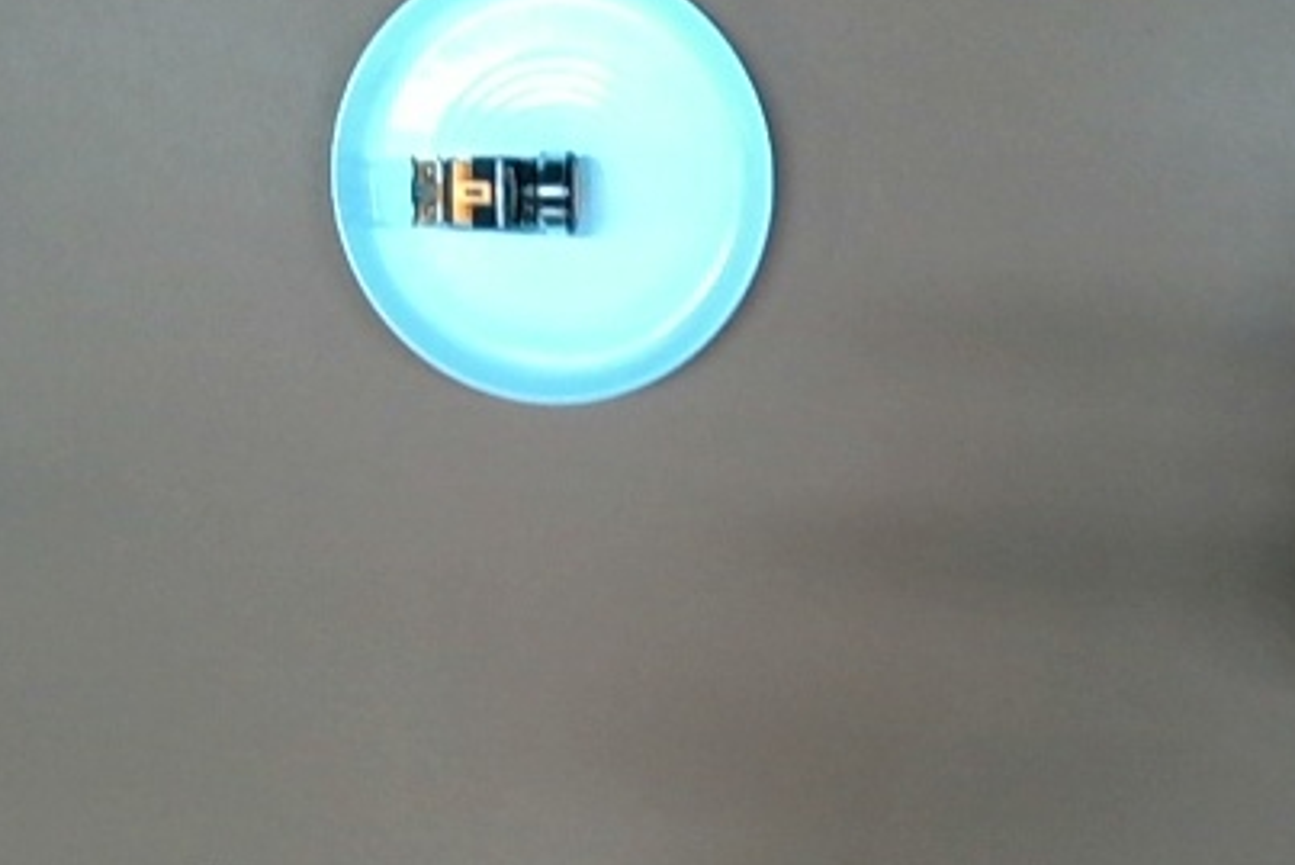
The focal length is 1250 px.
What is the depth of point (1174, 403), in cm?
55.7
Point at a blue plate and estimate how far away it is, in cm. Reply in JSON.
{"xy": [535, 49], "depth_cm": 52.0}
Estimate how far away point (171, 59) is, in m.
0.53
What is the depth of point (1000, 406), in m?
0.56
